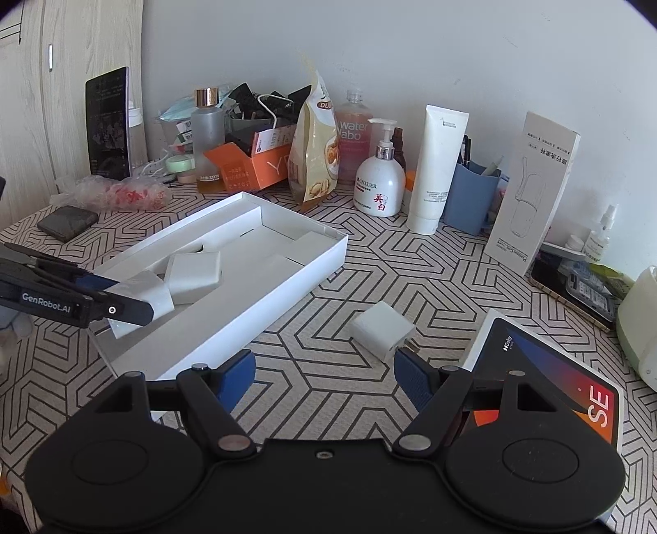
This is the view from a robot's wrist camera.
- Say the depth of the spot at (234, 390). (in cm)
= 11.5
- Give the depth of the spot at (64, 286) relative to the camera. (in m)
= 0.143
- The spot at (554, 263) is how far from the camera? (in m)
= 0.371
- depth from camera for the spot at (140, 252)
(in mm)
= 293
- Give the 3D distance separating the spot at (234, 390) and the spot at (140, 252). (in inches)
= 10.1
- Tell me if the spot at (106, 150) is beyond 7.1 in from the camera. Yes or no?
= yes
